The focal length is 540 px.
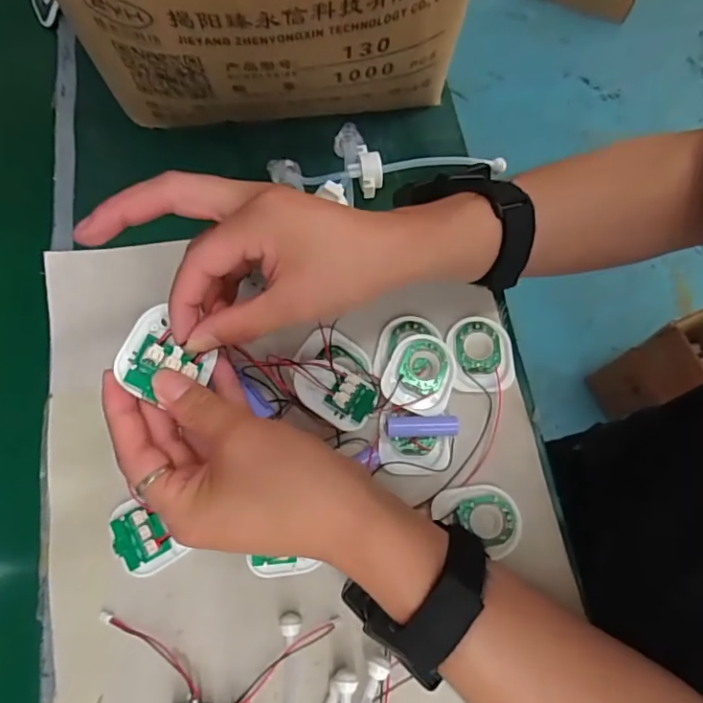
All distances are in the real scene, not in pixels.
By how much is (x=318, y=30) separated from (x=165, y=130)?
200 mm

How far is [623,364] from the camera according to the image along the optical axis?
1092 mm

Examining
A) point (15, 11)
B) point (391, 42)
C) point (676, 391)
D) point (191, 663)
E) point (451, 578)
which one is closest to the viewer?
point (451, 578)

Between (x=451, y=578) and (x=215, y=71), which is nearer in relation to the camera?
(x=451, y=578)

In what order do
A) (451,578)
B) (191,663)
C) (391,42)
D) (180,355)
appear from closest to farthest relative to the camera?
(451,578) → (180,355) → (191,663) → (391,42)

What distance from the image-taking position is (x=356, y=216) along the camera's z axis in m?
0.294

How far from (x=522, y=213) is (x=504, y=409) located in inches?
5.52

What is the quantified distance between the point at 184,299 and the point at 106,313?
0.563 feet

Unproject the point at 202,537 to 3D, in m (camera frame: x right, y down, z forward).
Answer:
(-0.069, 0.087, 0.251)

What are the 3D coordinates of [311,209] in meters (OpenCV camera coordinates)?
(-0.020, -0.073, 0.277)

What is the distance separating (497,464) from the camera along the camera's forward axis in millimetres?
376

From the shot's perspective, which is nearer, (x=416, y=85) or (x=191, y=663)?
(x=191, y=663)

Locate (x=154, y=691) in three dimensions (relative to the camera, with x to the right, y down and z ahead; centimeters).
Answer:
(-11.9, 20.5, 32.6)

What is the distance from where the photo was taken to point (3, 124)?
2.685ft

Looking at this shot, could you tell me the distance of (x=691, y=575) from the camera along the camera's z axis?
0.340 m

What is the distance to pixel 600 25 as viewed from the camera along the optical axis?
1629 millimetres

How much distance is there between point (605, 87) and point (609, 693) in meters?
1.754

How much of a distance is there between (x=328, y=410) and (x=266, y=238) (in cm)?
13.1

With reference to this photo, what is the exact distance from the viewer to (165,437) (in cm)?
28.1

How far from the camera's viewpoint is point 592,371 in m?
1.254

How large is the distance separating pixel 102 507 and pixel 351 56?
0.348m

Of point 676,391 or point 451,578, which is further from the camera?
point 676,391

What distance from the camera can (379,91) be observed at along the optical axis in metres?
0.431
